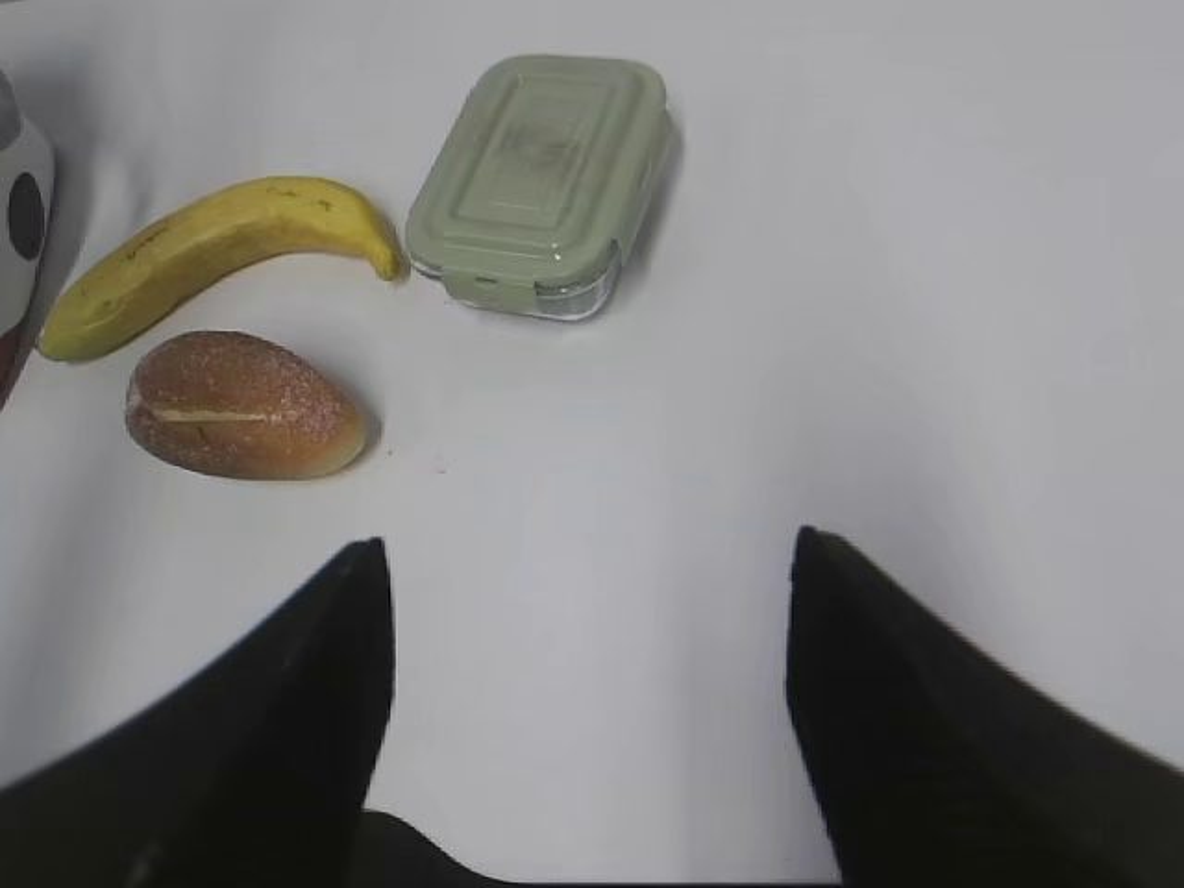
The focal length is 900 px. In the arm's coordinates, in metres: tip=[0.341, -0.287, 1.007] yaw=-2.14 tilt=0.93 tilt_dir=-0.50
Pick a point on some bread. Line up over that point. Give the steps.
Bread: pixel (243, 406)
Where the gripper would land: (638, 797)
Gap right in the picture ≈ -0.159 m
Gap up in the picture ≈ 0.151 m
Picture right, in the arm's axes = (cos(yaw), sin(yaw)) = (cos(-2.14), sin(-2.14)) = (-0.539, -0.842)
Picture up, in the arm's axes = (-sin(yaw), cos(yaw)) = (0.842, -0.539)
Move = gap right * picture right + gap up * picture up = -0.159 * (-0.539, -0.842) + 0.151 * (0.842, -0.539) = (0.213, 0.052) m
Target = tip + move = (0.341, -0.287) + (0.213, 0.052) = (0.554, -0.235) m
Distance to move = sqrt(0.213^2 + 0.052^2) = 0.219 m
Lined up already (within 0.02 m)? 0.219 >= 0.02, so no
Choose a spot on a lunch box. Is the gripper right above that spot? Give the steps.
Lunch box: pixel (539, 182)
Where the gripper would land: (638, 797)
Gap right in the picture ≈ -0.034 m
Gap up in the picture ≈ 0.254 m
Picture right, in the arm's axes = (cos(yaw), sin(yaw)) = (cos(-2.14), sin(-2.14)) = (-0.539, -0.842)
Picture up, in the arm's axes = (-sin(yaw), cos(yaw)) = (0.842, -0.539)
Move = gap right * picture right + gap up * picture up = -0.034 * (-0.539, -0.842) + 0.254 * (0.842, -0.539) = (0.232, -0.108) m
Target = tip + move = (0.341, -0.287) + (0.232, -0.108) = (0.573, -0.395) m
Distance to move = sqrt(0.232^2 + (-0.108)^2) = 0.256 m
Lined up (within 0.02 m)? 0.256 >= 0.02, so no
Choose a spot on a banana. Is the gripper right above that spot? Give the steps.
Banana: pixel (206, 250)
Where the gripper would land: (638, 797)
Gap right in the picture ≈ -0.215 m
Gap up in the picture ≈ 0.269 m
Picture right, in the arm's axes = (cos(yaw), sin(yaw)) = (cos(-2.14), sin(-2.14)) = (-0.539, -0.842)
Picture up, in the arm's axes = (-sin(yaw), cos(yaw)) = (0.842, -0.539)
Move = gap right * picture right + gap up * picture up = -0.215 * (-0.539, -0.842) + 0.269 * (0.842, -0.539) = (0.342, 0.036) m
Target = tip + move = (0.341, -0.287) + (0.342, 0.036) = (0.683, -0.251) m
Distance to move = sqrt(0.342^2 + 0.036^2) = 0.344 m
Lined up (within 0.02 m)? 0.344 >= 0.02, so no
